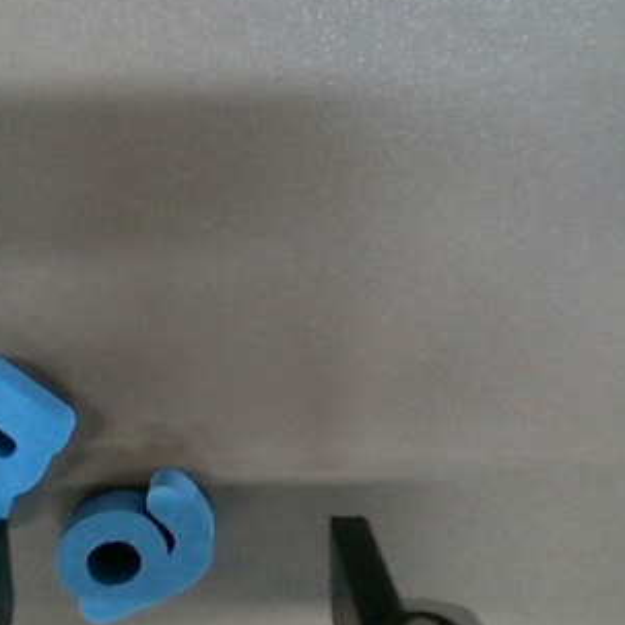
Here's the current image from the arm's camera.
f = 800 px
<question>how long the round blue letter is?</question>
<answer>That's around 3.3 cm.</answer>
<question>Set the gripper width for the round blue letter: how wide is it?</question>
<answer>Probably around 2.4 cm.</answer>
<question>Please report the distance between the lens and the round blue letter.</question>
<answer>15.8 cm, roughly.</answer>
